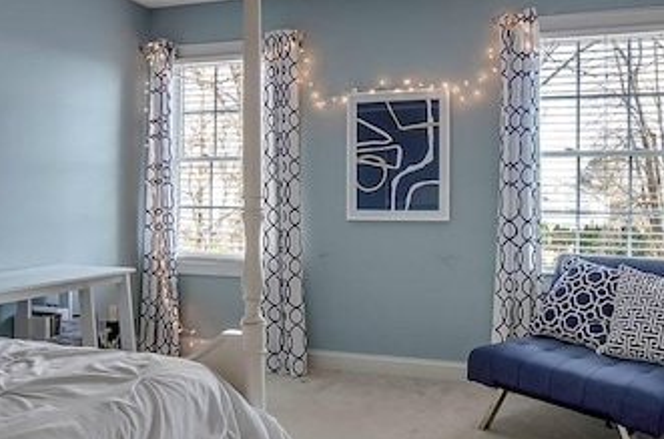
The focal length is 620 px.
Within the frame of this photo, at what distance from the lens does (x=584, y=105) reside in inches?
144

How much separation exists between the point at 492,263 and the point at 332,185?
1135mm

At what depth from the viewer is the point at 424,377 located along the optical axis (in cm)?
387

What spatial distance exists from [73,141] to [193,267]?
3.82 ft

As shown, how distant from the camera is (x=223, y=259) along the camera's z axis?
4.35 meters

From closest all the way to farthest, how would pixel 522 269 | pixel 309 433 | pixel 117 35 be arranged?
1. pixel 309 433
2. pixel 522 269
3. pixel 117 35

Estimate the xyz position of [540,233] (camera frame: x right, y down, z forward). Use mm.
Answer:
(1236, 80, 3666)

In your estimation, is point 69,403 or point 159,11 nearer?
point 69,403

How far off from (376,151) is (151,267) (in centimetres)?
178

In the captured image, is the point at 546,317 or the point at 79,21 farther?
the point at 79,21

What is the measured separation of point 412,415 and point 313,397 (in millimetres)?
601

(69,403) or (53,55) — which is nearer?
(69,403)

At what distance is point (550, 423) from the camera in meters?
3.05

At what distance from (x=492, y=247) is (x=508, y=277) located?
0.23 m

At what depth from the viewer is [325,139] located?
4083 millimetres

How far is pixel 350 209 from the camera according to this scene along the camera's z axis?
403cm

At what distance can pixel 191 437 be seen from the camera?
140 cm

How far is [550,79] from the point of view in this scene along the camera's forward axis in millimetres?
3708

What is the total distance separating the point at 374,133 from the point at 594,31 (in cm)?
142

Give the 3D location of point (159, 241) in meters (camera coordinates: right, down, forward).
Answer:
(-1.19, 0.15, 4.36)

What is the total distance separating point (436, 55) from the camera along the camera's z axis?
3834 millimetres

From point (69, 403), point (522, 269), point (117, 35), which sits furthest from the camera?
point (117, 35)

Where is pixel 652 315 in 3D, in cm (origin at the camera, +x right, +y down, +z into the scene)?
(146, 43, 281)
